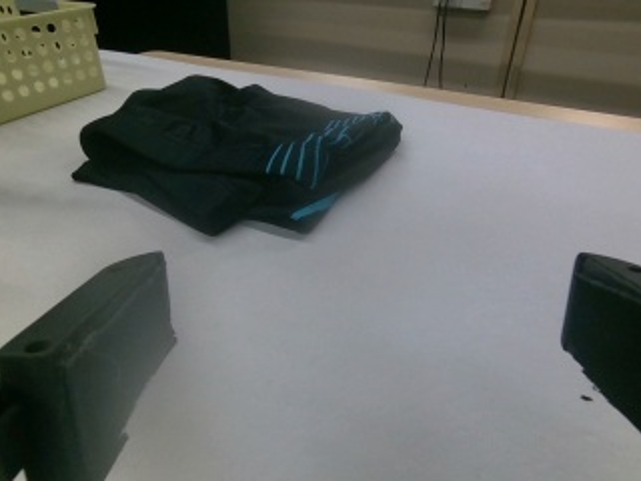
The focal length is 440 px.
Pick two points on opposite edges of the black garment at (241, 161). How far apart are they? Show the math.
Actual span ≈ 18.6 cm
Opposite edges: (83, 129), (350, 184)
Apparent span = √((350 - 83)² + (184 - 129)²) = 273 px
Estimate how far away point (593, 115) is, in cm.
44.7
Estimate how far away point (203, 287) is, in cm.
21.7
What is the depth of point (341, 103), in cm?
42.1
